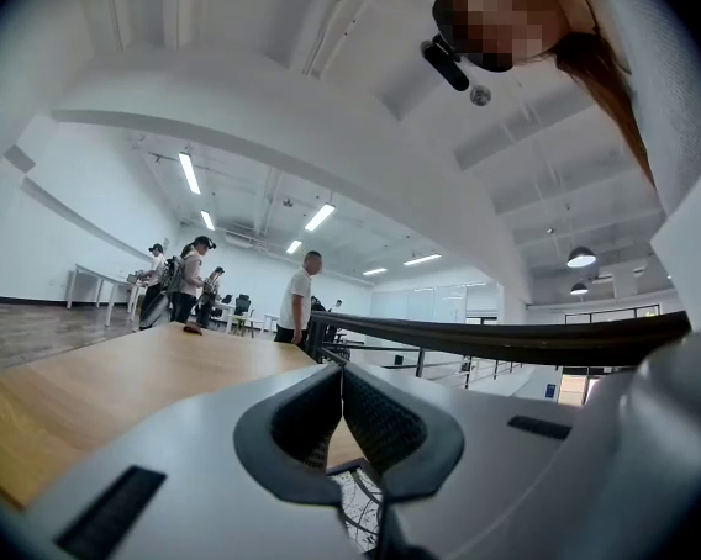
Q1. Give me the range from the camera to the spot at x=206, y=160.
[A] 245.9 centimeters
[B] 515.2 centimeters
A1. A

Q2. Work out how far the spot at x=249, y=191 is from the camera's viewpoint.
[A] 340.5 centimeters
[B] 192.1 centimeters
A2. A

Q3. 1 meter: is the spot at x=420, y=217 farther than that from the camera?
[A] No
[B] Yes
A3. B

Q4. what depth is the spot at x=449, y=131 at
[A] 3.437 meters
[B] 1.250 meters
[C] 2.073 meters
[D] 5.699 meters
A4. C

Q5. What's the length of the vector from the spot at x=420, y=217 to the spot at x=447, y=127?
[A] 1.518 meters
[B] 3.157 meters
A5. A

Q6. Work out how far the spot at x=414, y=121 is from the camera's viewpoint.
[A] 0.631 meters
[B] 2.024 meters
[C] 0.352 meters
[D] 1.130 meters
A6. B

